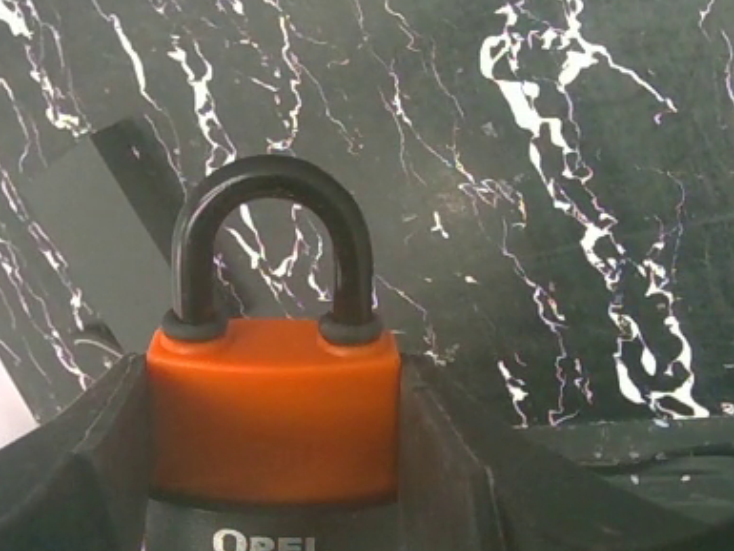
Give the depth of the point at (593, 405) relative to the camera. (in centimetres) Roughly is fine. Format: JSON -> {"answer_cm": 46}
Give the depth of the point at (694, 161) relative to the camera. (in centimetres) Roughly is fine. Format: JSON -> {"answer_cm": 38}
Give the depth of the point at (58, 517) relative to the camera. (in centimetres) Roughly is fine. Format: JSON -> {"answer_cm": 8}
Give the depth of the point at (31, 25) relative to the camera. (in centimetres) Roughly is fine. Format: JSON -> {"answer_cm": 53}
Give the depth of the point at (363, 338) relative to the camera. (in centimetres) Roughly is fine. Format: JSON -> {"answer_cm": 14}
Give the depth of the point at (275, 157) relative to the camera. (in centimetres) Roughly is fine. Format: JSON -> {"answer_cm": 13}
